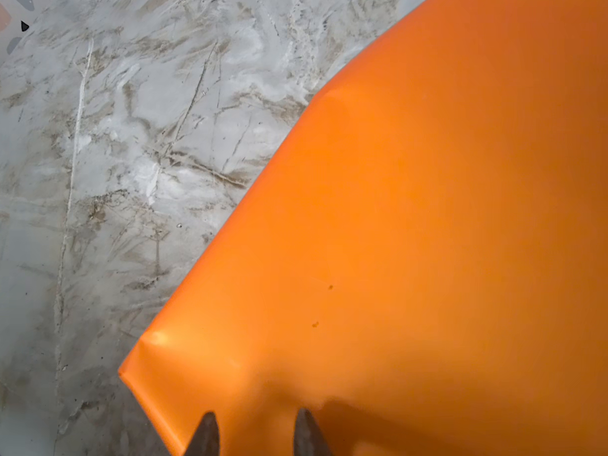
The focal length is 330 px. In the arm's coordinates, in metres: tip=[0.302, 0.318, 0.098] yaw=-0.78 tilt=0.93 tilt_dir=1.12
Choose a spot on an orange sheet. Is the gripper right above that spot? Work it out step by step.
Orange sheet: at (466, 276)
Spot straight below the gripper: (258, 428)
Error right in the picture: about 0.059 m
Error up in the picture: about 0.034 m
Picture right, in the arm's axes = (cos(yaw), sin(yaw)) = (cos(-0.78), sin(-0.78)) = (0.711, -0.703)
Picture up, in the arm's axes = (-sin(yaw), cos(yaw)) = (0.703, 0.711)
Move = error right * picture right + error up * picture up = 0.059 * (0.711, -0.703) + 0.034 * (0.703, 0.711) = (0.066, -0.017) m
New position = tip + move = (0.302, 0.318) + (0.066, -0.017) = (0.368, 0.301) m
Distance to move = sqrt(0.066^2 + (-0.017)^2) = 0.068 m
Lined up (within 0.02 m)? 0.068 >= 0.02, so no
